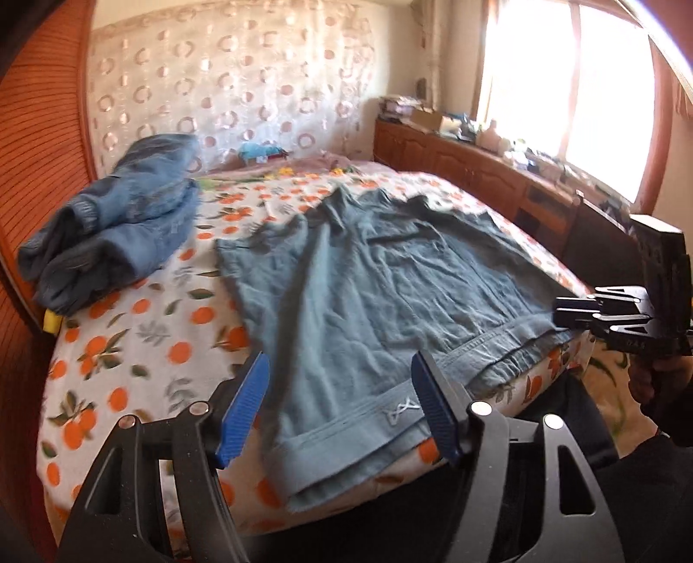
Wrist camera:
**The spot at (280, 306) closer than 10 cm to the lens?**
No

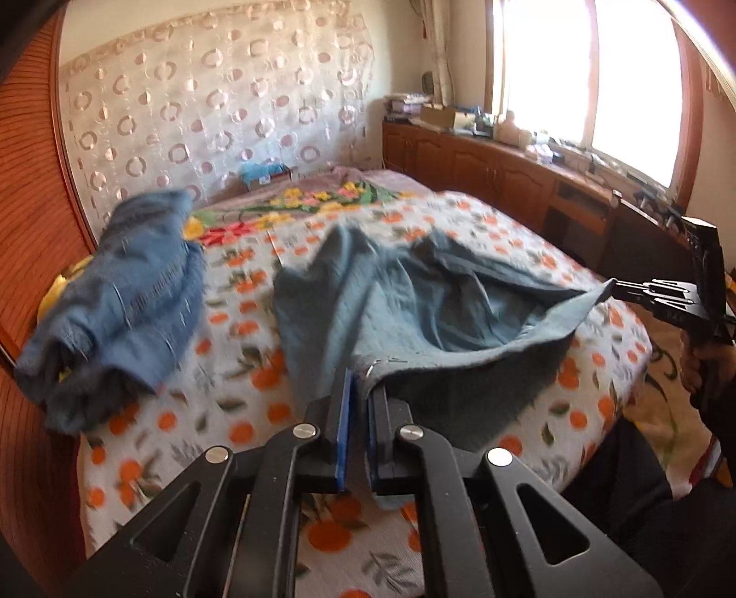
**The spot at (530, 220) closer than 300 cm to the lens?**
Yes

